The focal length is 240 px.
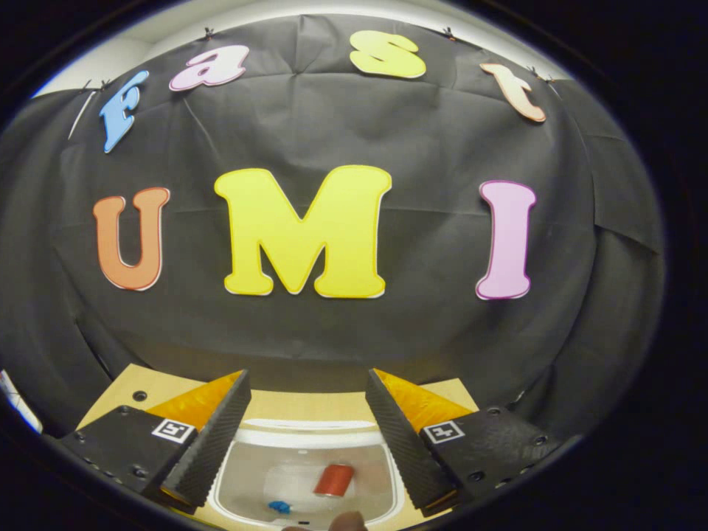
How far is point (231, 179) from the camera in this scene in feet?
1.32

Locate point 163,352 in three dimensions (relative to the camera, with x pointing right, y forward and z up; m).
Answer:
(-0.540, 0.469, -0.292)

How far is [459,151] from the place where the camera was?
421mm

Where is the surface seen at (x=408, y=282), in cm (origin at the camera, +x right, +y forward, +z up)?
(11.6, 48.2, -3.8)

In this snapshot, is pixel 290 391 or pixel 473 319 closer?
pixel 473 319

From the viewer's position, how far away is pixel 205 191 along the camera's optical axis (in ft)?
1.32

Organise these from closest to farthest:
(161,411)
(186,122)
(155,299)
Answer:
(161,411)
(186,122)
(155,299)

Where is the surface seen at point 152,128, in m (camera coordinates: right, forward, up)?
(-0.491, 0.329, 0.425)

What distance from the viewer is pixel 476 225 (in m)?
0.45

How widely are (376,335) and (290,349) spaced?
0.20 m

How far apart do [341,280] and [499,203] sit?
0.40 metres

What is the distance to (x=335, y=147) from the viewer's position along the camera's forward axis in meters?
0.41

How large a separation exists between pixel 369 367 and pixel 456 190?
50.1 cm

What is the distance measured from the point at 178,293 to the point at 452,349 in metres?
0.71

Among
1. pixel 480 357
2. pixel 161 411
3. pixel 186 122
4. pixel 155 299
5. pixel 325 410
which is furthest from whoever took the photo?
pixel 480 357

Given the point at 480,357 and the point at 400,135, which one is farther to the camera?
the point at 480,357

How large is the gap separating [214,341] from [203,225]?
0.32 m

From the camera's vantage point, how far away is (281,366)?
1.688ft

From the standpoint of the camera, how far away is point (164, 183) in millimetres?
382

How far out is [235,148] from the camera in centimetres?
38.8

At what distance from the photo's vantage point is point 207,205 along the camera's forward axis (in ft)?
1.35

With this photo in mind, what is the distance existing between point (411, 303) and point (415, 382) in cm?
32.1

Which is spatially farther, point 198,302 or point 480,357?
point 480,357
